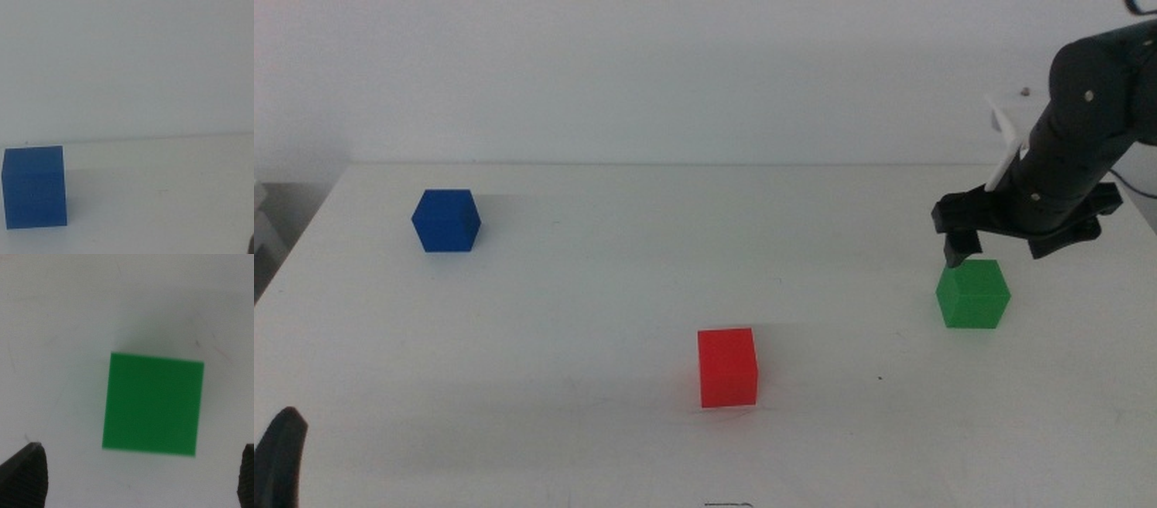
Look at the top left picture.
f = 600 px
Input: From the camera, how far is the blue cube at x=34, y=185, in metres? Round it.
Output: 0.49 metres.
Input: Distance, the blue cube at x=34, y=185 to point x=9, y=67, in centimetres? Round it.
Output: 18 centimetres.
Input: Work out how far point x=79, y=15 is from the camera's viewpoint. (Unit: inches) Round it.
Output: 24 inches.
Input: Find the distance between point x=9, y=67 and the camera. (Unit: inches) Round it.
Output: 24 inches.
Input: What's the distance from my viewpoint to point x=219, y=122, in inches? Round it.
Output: 26 inches.
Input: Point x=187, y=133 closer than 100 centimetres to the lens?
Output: Yes.
